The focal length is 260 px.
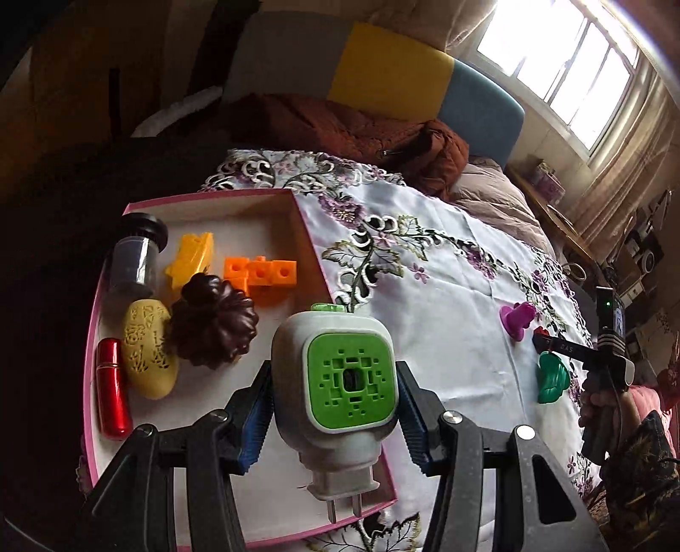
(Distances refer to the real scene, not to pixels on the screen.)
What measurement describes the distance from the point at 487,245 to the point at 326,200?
1.011 feet

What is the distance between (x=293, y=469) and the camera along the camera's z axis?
0.484ft

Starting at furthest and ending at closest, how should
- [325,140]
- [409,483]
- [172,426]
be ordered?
[325,140], [409,483], [172,426]

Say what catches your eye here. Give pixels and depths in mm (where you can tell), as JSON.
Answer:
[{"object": "dark-capped jar", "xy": [135, 254], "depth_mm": 161}, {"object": "red tube", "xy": [112, 388]}, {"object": "pink-rimmed tray", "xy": [310, 238]}, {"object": "stopper", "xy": [516, 318], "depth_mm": 302}, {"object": "yellow block", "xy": [191, 258], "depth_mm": 192}]

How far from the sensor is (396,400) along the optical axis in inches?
3.63

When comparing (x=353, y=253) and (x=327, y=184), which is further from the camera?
(x=327, y=184)

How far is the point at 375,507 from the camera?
12.3 centimetres

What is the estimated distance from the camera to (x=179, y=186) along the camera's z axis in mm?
280

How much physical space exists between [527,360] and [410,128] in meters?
0.68

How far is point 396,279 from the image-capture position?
276 mm

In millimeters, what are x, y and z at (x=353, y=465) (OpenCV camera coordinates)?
(7, 61, 80)

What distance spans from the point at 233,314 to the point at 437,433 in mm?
137

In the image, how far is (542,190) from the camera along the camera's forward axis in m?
0.99

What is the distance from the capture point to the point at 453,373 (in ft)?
0.76

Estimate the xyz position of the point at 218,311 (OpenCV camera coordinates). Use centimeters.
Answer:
(-7.3, 0.9, 15.4)

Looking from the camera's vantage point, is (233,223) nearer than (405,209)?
Yes

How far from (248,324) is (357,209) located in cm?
23.5

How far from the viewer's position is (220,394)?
0.538 ft
